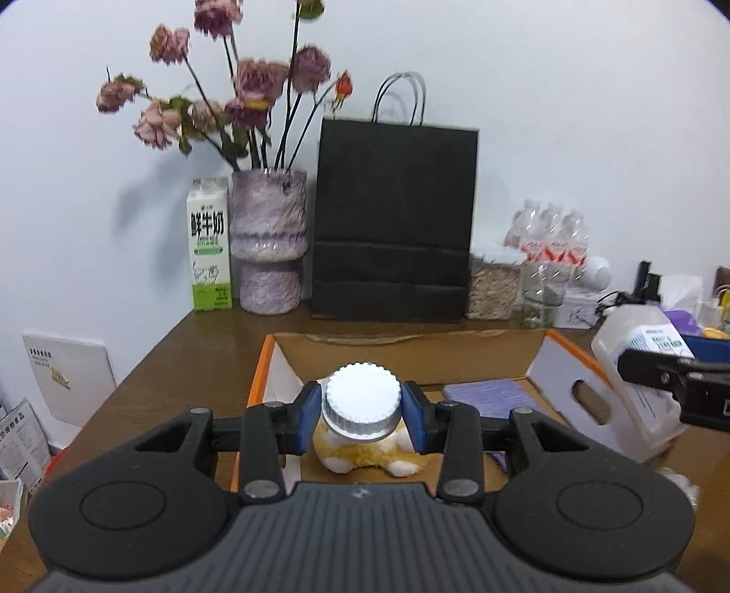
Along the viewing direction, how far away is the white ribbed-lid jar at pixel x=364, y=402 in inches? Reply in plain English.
The camera is 5.6 inches from the white ribbed-lid jar at pixel x=364, y=402.

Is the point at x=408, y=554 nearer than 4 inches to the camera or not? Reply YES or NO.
YES

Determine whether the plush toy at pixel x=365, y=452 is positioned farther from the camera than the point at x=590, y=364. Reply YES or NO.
NO

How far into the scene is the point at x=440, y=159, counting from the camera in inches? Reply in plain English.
Looks like 19.2 inches.

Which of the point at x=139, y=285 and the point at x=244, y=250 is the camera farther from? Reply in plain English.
My answer is the point at x=139, y=285.

